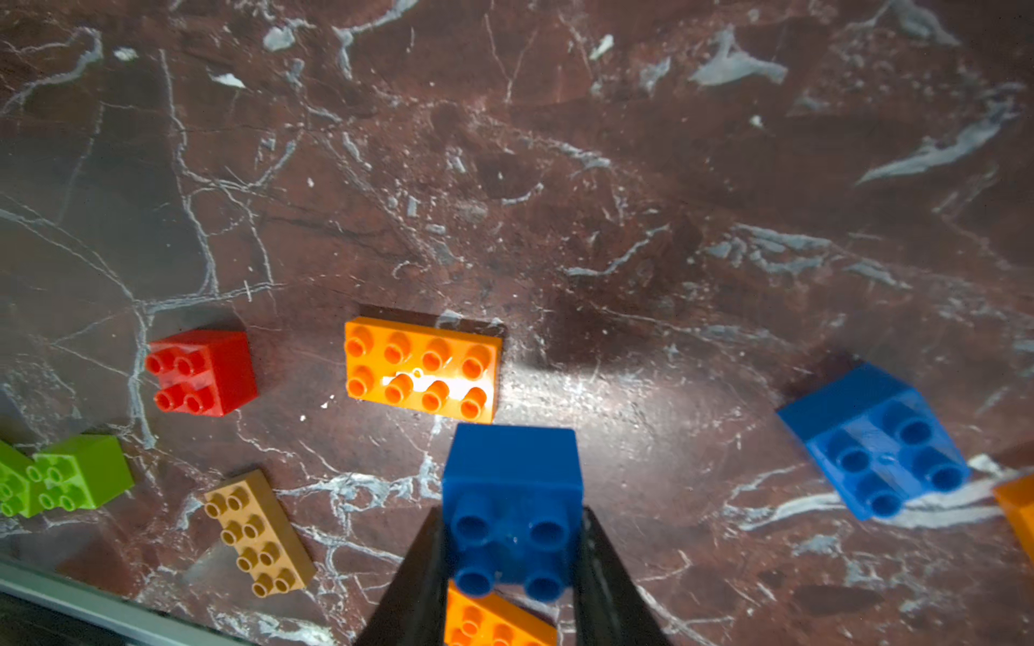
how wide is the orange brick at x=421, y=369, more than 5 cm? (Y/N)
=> N
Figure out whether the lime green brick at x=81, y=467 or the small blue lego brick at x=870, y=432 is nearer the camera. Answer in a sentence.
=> That's the small blue lego brick.
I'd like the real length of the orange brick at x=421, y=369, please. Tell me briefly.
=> About 6.3 cm.
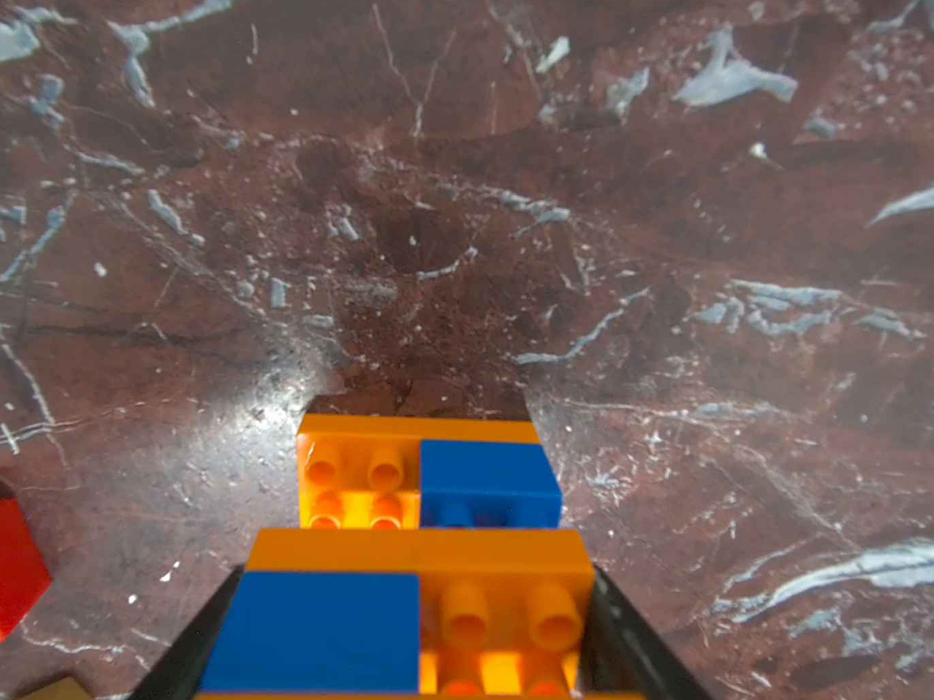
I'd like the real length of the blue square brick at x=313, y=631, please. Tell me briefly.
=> About 3.2 cm.
